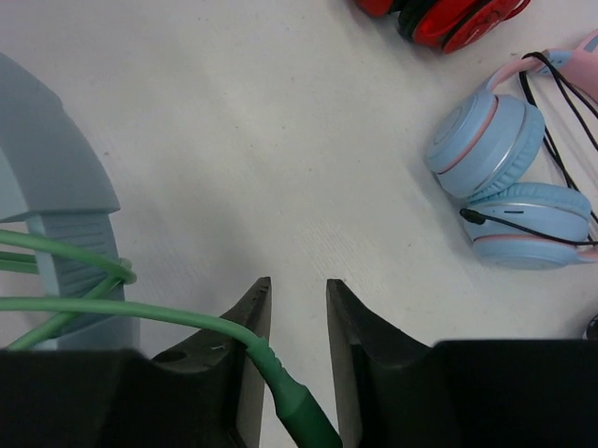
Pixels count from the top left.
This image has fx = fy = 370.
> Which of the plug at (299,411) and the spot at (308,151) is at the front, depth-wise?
plug at (299,411)
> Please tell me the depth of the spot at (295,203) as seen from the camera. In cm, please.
30.7
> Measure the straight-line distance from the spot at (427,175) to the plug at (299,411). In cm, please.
26.4
